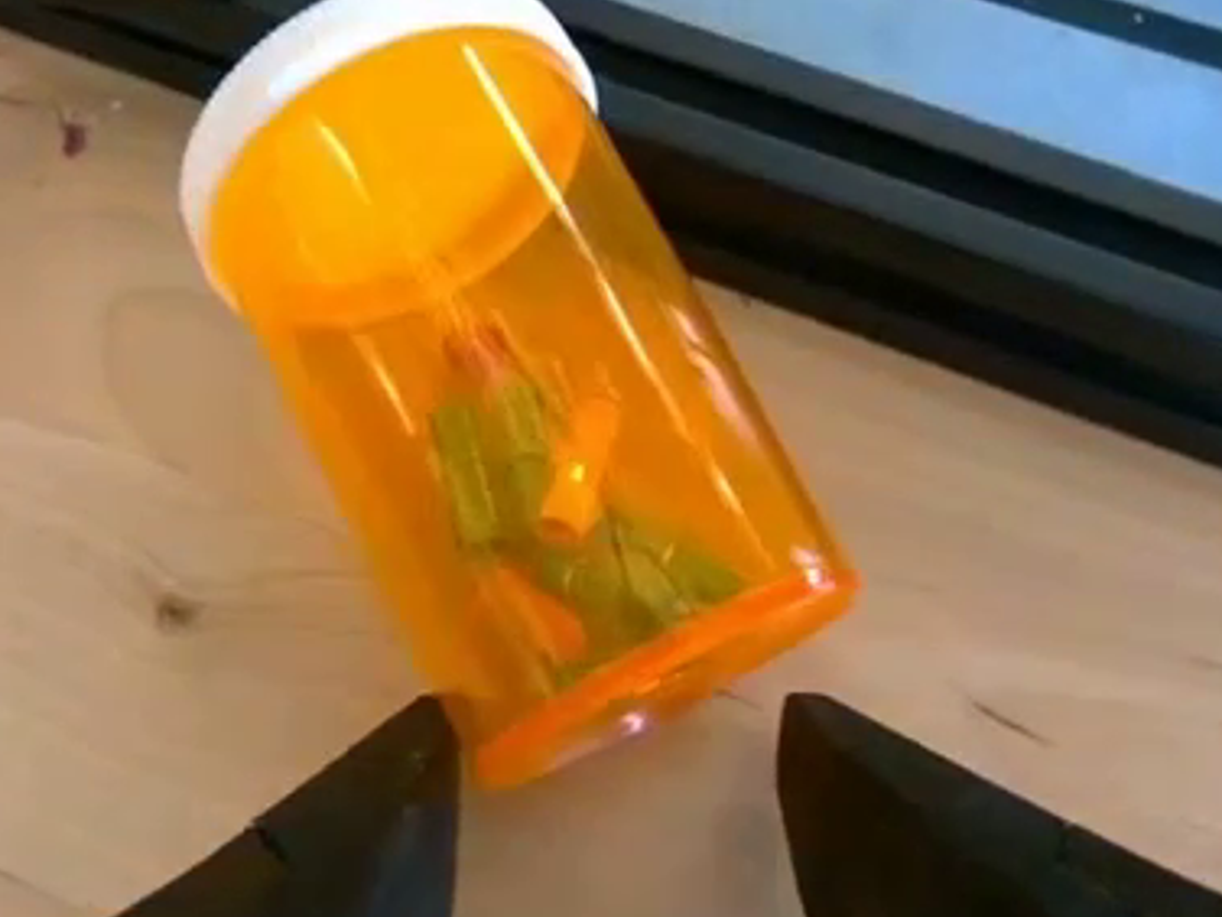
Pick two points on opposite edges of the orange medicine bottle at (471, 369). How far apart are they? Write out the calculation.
Physical size ≈ 4.1 cm
Edges: (316, 451), (676, 263)
Apparent size = √((676 - 316)² + (451 - 263)²) = 406 px
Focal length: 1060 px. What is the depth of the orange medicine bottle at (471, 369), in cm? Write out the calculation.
Distance from the camera = focal length × physical size / apparent size = 1060 × 4.1 / 406 = 10.7 cm
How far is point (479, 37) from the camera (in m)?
0.10
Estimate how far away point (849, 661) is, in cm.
12.7
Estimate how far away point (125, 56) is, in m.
0.14
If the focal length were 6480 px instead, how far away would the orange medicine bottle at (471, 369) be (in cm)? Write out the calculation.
Distance from the camera = focal length × physical size / apparent size = 6480 × 4.1 / 406 = 65.4 cm
